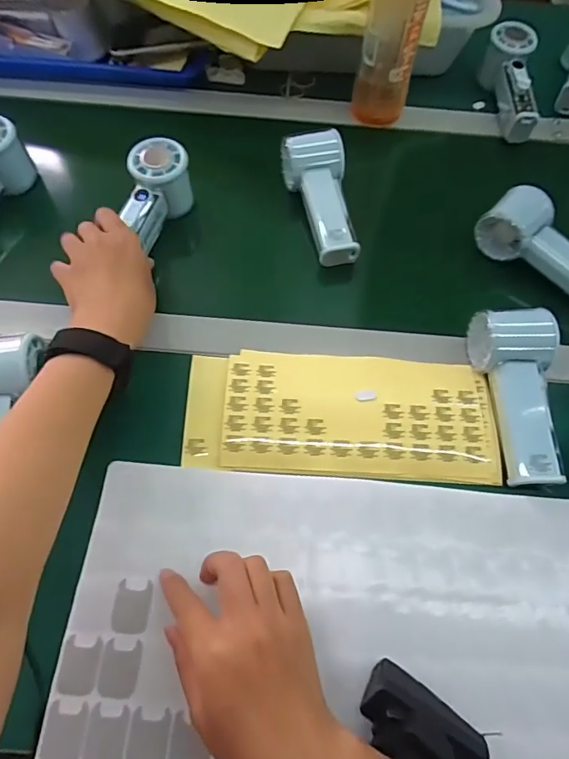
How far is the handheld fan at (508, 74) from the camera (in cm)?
59.4
